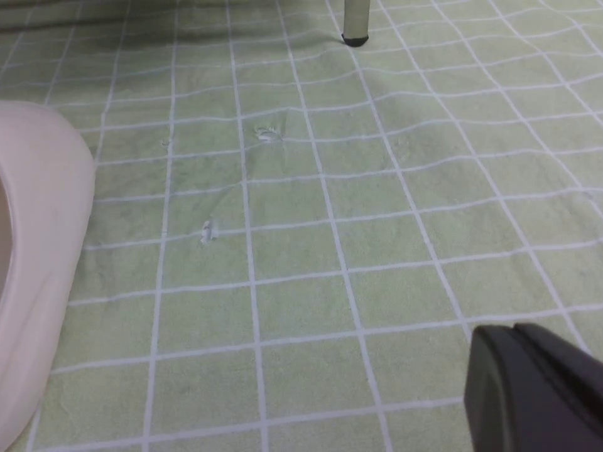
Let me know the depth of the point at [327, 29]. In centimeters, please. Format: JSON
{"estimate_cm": 49.8}

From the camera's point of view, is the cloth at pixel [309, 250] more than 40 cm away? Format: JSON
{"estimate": false}

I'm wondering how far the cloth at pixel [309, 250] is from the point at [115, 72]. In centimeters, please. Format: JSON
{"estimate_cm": 25.6}

